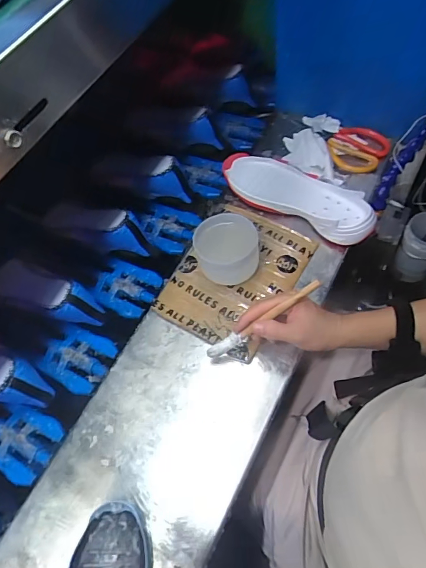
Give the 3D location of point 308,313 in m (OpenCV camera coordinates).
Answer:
(0.122, 0.037, 0.517)

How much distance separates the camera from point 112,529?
1.590ft

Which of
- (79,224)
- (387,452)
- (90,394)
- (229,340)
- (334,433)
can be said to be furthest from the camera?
(79,224)

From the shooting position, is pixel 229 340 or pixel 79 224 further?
pixel 79 224

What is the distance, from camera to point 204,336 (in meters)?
0.60

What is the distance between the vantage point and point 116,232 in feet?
2.20

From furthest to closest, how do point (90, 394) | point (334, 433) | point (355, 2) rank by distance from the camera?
point (355, 2) > point (90, 394) > point (334, 433)

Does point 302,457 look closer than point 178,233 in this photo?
Yes

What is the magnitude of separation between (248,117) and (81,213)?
0.45 metres

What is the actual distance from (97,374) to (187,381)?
0.16 meters

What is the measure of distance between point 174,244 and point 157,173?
130mm

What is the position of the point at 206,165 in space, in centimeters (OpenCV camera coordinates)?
(-1.3, -24.7, 84.5)

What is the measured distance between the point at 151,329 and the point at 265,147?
428mm

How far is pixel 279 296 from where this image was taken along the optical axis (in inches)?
20.70

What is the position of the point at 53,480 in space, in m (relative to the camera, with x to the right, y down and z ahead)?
(-0.210, 0.259, 0.532)

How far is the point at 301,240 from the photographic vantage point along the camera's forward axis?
0.66m

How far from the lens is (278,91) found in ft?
3.06

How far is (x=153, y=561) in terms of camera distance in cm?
47.0

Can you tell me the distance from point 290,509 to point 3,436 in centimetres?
43.3

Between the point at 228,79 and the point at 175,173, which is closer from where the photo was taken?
the point at 175,173

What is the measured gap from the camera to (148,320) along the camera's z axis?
24.86 inches

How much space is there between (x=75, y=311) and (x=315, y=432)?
1.262 ft

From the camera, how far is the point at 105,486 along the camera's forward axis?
52.2 centimetres
